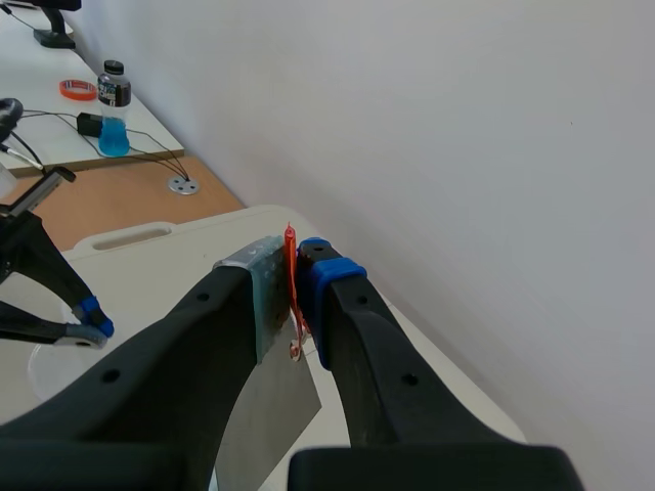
Q: Does the thin orange handle at 293,269 sit beyond the 0.16 m mark from the camera? Yes or no?
A: no
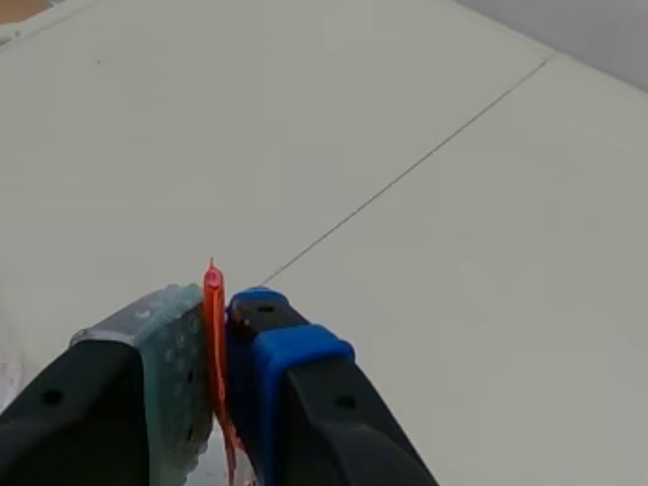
Q: Does the orange handle at 216,345 sit beyond the 0.07 m mark from the camera? Yes or no?
A: yes
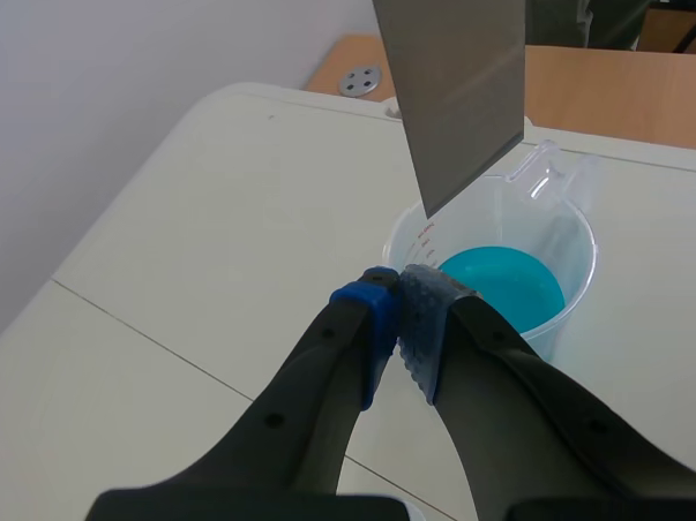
Q: Does the spot at pixel 598,375 sit beyond the 0.4 m mark from the camera? Yes or no?
A: no
